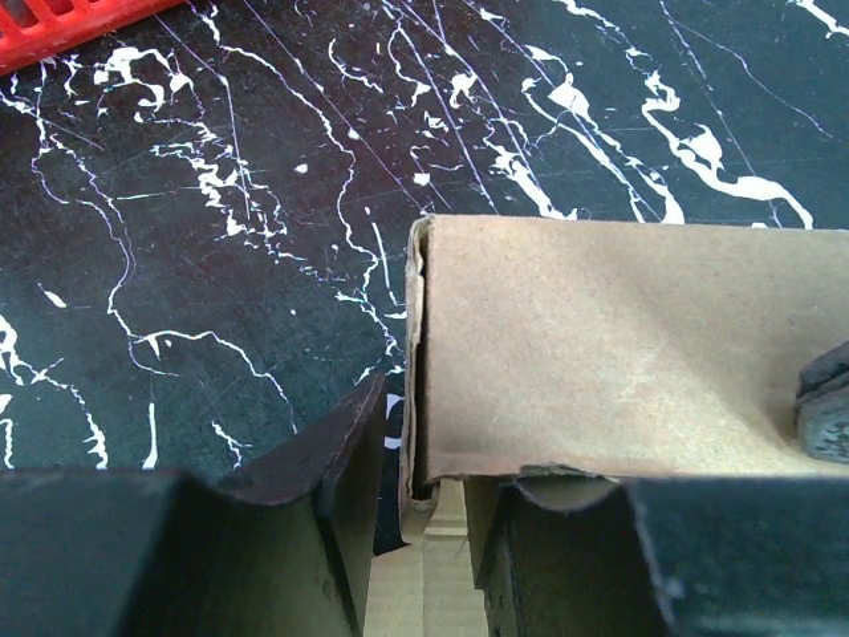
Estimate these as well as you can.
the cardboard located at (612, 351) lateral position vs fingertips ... right 3.4 cm
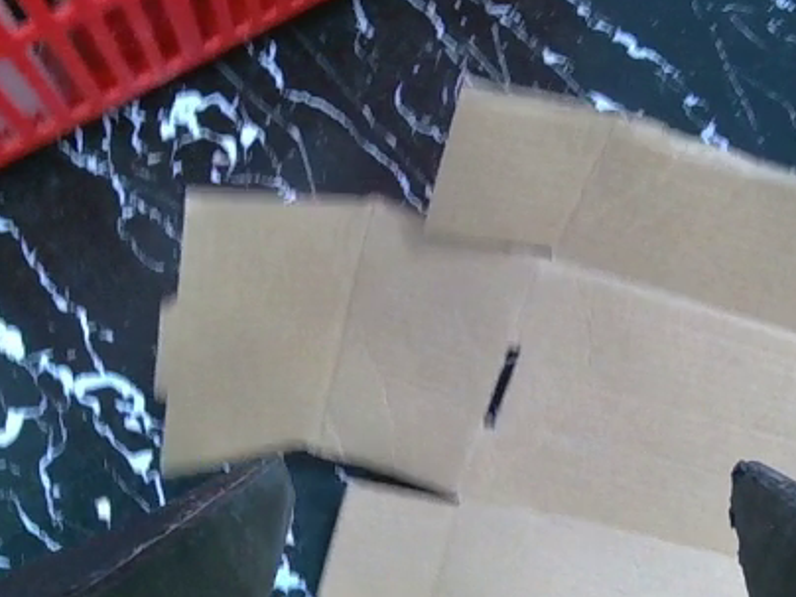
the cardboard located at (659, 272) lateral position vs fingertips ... right 4.2 cm
